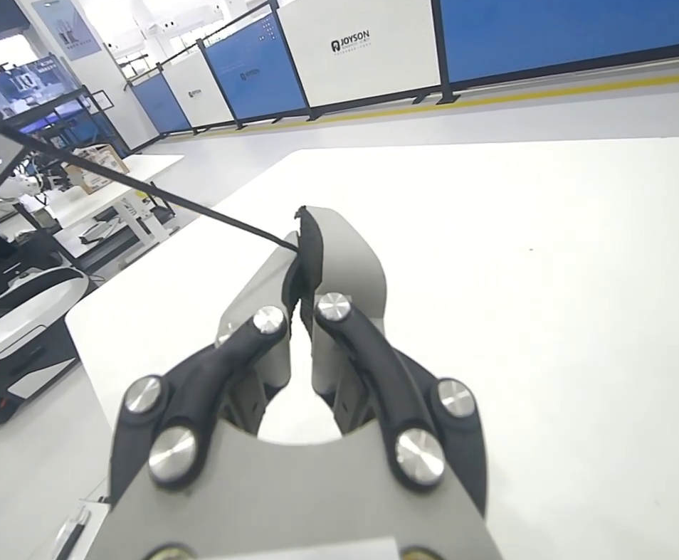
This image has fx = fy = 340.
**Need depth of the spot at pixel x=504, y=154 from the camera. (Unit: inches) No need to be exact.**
Around 17 inches.

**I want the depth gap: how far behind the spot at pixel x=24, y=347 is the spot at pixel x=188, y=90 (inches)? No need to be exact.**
The gap is 96 inches.

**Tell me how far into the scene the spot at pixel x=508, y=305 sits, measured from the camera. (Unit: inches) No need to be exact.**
Looks like 11 inches.

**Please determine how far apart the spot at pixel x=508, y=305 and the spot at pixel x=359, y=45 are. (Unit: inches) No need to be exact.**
The distance is about 108 inches.

